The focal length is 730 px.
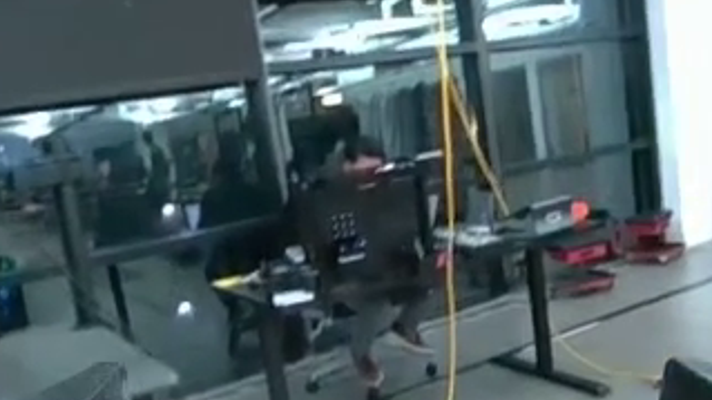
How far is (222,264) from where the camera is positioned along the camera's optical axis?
12.825 feet

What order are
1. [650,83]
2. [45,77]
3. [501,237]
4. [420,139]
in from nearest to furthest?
[501,237] → [45,77] → [420,139] → [650,83]

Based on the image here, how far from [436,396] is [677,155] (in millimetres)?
3131

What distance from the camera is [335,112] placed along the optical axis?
4.276 meters

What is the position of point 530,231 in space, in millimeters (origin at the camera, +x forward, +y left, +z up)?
(3082, -737, -137)

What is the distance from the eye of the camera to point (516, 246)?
3.019 meters

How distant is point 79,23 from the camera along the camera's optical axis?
3.455 m

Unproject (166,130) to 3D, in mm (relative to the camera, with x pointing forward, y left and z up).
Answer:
(3789, 990, 356)

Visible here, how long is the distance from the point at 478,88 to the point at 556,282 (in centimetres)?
143.1

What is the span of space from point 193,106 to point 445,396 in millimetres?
1987

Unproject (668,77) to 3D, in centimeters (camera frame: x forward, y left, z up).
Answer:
(542.3, -228.5, 88.7)

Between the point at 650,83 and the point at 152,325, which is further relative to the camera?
the point at 650,83

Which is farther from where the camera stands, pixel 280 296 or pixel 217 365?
pixel 217 365

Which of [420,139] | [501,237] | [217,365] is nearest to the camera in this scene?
[501,237]

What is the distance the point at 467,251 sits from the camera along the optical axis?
2.937 metres

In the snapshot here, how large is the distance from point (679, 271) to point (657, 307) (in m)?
0.825

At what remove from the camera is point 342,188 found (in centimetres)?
266.8

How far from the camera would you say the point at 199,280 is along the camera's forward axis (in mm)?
3838

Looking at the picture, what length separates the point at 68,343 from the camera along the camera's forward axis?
4.556ft

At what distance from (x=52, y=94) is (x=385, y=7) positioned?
2.018 m

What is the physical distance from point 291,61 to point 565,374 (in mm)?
2234

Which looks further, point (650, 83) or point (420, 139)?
point (650, 83)

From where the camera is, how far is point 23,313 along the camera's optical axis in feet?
11.616
